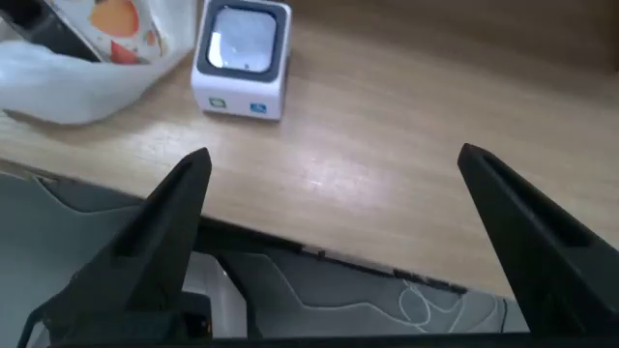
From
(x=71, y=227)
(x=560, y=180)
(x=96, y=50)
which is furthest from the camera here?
(x=71, y=227)

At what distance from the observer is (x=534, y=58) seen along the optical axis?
44.1cm

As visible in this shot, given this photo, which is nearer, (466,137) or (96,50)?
(96,50)

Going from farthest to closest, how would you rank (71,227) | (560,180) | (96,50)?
(71,227) → (560,180) → (96,50)

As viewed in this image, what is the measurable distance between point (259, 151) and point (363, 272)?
79.6 centimetres

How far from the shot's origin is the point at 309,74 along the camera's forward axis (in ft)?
1.30

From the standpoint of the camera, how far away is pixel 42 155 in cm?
33.8

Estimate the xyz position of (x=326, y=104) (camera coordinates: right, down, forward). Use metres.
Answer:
(0.022, -0.084, 0.387)

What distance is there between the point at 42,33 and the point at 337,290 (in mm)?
946

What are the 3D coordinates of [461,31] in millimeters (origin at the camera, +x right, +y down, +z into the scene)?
(216, -200, 442)

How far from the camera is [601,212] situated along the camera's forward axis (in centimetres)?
38.5

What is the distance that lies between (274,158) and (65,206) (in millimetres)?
982

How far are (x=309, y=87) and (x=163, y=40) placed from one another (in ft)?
0.56

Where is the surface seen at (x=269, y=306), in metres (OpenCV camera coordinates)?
(-0.119, 0.412, 0.978)

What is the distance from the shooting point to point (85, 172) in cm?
33.7

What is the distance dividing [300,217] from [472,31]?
1.177ft

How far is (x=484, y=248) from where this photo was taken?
14.05 inches

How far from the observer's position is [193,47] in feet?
1.28

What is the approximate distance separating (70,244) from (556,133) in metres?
1.23

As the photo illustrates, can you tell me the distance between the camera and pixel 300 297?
1.00 meters

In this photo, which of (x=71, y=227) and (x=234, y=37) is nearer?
(x=234, y=37)

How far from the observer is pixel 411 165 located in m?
0.38

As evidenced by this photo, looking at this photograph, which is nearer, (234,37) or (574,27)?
(234,37)
